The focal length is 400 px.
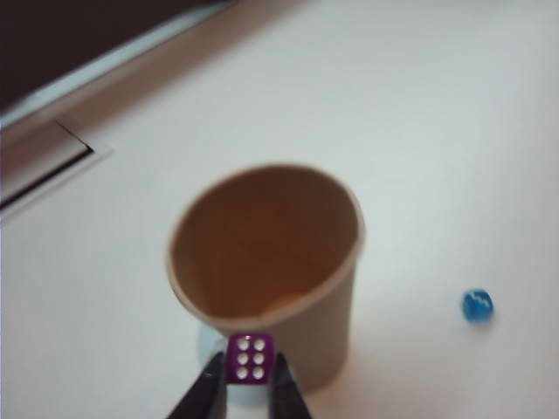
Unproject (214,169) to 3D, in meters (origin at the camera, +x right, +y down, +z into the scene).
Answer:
(-0.060, -0.034, 0.328)

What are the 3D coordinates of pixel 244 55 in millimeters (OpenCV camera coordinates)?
(-48, -177, 454)

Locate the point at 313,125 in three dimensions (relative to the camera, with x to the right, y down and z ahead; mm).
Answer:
(23, -75, 346)

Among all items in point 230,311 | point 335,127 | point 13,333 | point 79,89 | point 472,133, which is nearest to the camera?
point 230,311

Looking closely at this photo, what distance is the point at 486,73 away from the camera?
356 mm

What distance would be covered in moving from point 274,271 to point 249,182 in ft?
0.197

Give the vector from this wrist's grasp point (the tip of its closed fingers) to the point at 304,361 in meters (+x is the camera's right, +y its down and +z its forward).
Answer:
(0.017, 0.025, 0.071)

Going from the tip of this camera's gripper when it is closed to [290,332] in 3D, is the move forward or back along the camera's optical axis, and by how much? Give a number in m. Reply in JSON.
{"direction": "forward", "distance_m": 0.042}

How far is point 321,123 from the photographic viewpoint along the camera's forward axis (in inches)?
13.61

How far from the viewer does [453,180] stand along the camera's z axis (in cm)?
27.7

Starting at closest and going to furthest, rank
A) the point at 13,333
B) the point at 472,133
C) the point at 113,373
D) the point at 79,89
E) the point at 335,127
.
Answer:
the point at 113,373, the point at 13,333, the point at 472,133, the point at 335,127, the point at 79,89

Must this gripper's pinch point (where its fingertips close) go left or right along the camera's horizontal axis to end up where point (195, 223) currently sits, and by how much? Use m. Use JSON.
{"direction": "left", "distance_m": 0.029}

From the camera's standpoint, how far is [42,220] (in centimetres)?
32.0

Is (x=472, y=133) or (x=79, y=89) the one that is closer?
(x=472, y=133)

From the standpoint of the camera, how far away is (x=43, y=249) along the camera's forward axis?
29.8cm

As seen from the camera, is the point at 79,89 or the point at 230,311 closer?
the point at 230,311

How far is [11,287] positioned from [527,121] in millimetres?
396

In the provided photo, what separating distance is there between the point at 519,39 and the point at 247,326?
0.406m

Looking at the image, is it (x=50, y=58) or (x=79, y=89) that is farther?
(x=79, y=89)

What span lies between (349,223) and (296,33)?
1.253 ft

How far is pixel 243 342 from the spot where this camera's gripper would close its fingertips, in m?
0.007

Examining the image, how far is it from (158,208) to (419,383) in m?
0.217

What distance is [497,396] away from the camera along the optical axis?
0.185 m

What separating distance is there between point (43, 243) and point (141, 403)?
0.162 meters

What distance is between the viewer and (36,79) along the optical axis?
422mm

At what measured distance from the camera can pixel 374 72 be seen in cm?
38.6

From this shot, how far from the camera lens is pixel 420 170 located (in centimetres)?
28.9
